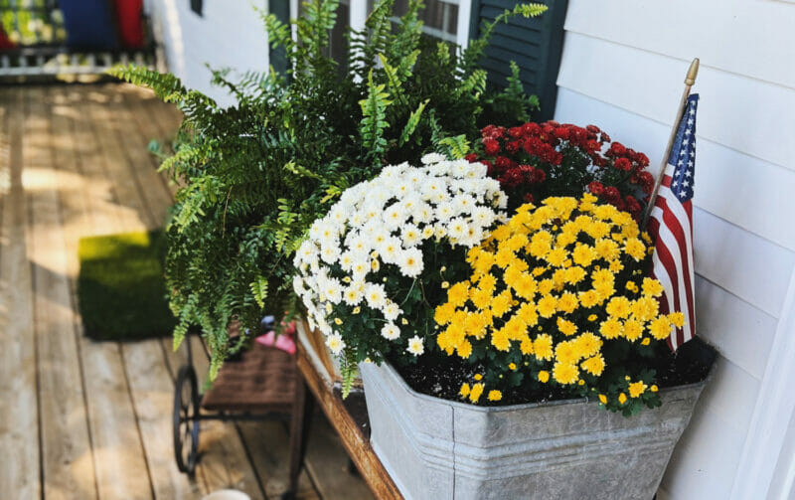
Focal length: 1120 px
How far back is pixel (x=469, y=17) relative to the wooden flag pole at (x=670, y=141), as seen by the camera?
0.62 meters
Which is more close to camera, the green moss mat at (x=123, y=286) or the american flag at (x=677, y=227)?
The american flag
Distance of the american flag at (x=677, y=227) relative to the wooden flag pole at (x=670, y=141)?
0.13 meters
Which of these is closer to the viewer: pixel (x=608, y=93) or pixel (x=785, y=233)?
Pixel (x=785, y=233)
